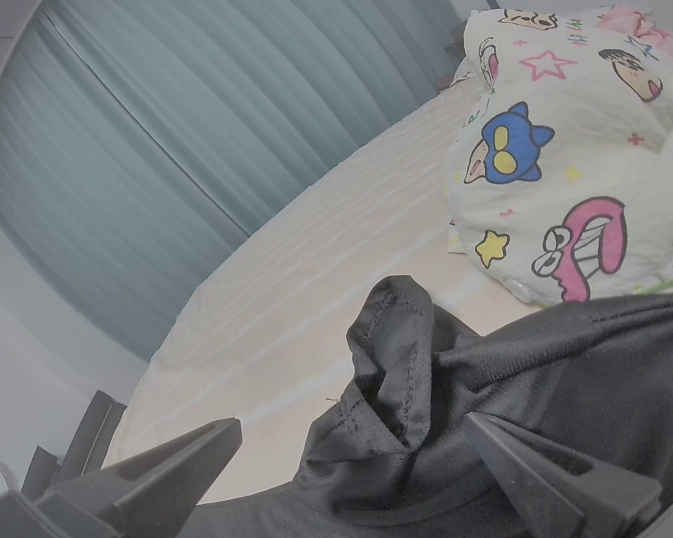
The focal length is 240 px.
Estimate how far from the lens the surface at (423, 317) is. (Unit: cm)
11
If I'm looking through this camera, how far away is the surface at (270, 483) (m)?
0.12
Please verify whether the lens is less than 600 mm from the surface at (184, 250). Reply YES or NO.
NO
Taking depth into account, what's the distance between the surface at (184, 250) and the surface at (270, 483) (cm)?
160
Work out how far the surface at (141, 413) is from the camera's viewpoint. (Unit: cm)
43
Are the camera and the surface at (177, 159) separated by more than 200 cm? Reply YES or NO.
NO
